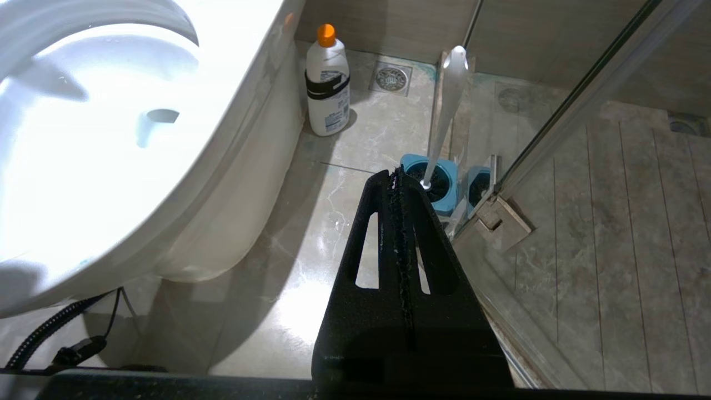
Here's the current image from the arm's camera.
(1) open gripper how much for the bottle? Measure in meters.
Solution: About 0.086 metres, judging by the image.
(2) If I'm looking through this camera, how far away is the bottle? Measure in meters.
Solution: It's 0.660 metres away.
